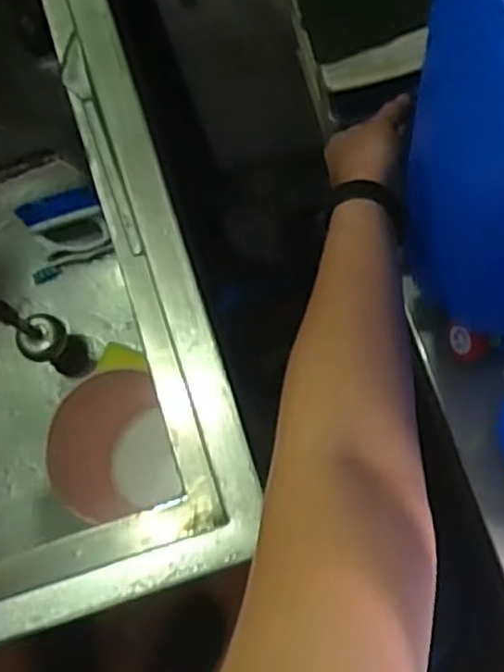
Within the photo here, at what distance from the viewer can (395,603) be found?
263mm

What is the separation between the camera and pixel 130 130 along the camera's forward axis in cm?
47.3

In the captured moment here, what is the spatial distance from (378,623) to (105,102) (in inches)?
14.64

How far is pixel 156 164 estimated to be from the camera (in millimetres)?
466

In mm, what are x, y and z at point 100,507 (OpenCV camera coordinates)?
(-154, 177, 723)

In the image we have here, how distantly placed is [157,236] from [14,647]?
960 mm

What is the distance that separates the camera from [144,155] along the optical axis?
46.8cm

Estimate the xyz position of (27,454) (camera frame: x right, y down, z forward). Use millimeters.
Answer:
(-264, 143, 849)

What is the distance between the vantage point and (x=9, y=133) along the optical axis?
1127 millimetres

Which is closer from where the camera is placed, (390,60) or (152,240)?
(152,240)

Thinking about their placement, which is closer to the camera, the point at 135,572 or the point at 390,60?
the point at 135,572

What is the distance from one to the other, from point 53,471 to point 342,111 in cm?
41.2

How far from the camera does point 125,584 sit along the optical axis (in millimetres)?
399

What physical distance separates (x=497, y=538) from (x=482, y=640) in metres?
0.657

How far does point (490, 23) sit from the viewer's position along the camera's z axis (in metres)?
0.311

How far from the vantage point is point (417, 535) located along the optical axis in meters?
0.302

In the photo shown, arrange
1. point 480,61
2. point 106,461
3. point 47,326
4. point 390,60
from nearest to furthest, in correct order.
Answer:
point 480,61, point 390,60, point 106,461, point 47,326

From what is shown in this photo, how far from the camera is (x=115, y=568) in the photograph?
40.4 centimetres

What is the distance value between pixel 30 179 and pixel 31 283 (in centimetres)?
15.5

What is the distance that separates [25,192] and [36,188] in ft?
0.050

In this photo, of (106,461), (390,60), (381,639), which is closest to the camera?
(381,639)

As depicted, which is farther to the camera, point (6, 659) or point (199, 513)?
point (6, 659)

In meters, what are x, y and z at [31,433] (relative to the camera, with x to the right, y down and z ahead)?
(-0.259, 0.118, 0.850)
